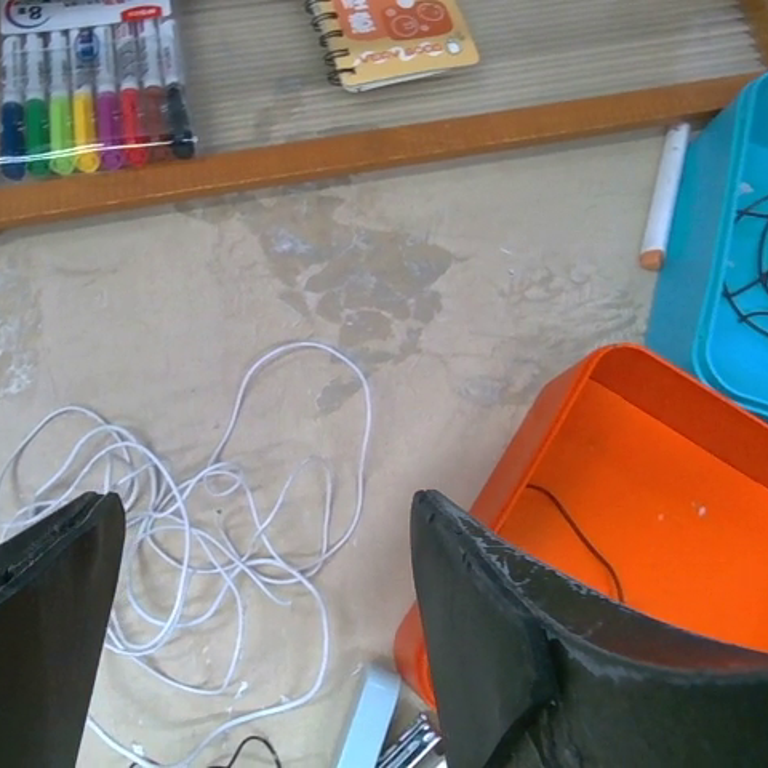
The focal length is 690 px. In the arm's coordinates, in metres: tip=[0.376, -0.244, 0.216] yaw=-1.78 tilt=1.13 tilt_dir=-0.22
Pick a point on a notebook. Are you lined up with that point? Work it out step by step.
Notebook: pixel (396, 32)
Spot straight below the gripper: (269, 562)
Gap right in the image ≈ 0.066 m
Gap up in the image ≈ 0.284 m
Image right, in the arm's axes = (cos(yaw), sin(yaw)) = (cos(-1.78), sin(-1.78)) = (-0.208, -0.978)
Image up, in the arm's axes = (-sin(yaw), cos(yaw)) = (0.978, -0.208)
Move = gap right * image right + gap up * image up = 0.066 * (-0.208, -0.978) + 0.284 * (0.978, -0.208) = (0.264, -0.124) m
Target = tip + move = (0.376, -0.244) + (0.264, -0.124) = (0.640, -0.368) m
Distance to move = sqrt(0.264^2 + (-0.124)^2) = 0.292 m
Lined up (within 0.02 m)? 0.292 >= 0.02, so no
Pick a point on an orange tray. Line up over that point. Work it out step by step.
Orange tray: pixel (717, 544)
Spot straight below the gripper: (269, 562)
Gap right in the image ≈ 0.226 m
Gap up in the image ≈ 0.008 m
Image right, in the arm's axes = (cos(yaw), sin(yaw)) = (cos(-1.78), sin(-1.78)) = (-0.208, -0.978)
Image up, in the arm's axes = (-sin(yaw), cos(yaw)) = (0.978, -0.208)
Move = gap right * image right + gap up * image up = 0.226 * (-0.208, -0.978) + 0.008 * (0.978, -0.208) = (-0.039, -0.223) m
Target = tip + move = (0.376, -0.244) + (-0.039, -0.223) = (0.337, -0.467) m
Distance to move = sqrt((-0.039)^2 + (-0.223)^2) = 0.226 m
Lined up already (within 0.02 m)? 0.226 >= 0.02, so no
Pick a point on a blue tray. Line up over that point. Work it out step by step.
Blue tray: pixel (700, 240)
Spot straight below the gripper: (269, 562)
Gap right in the image ≈ 0.218 m
Gap up in the image ≈ 0.157 m
Image right, in the arm's axes = (cos(yaw), sin(yaw)) = (cos(-1.78), sin(-1.78)) = (-0.208, -0.978)
Image up, in the arm's axes = (-sin(yaw), cos(yaw)) = (0.978, -0.208)
Move = gap right * image right + gap up * image up = 0.218 * (-0.208, -0.978) + 0.157 * (0.978, -0.208) = (0.108, -0.246) m
Target = tip + move = (0.376, -0.244) + (0.108, -0.246) = (0.484, -0.490) m
Distance to move = sqrt(0.108^2 + (-0.246)^2) = 0.269 m
Lined up already (within 0.02 m)? 0.269 >= 0.02, so no
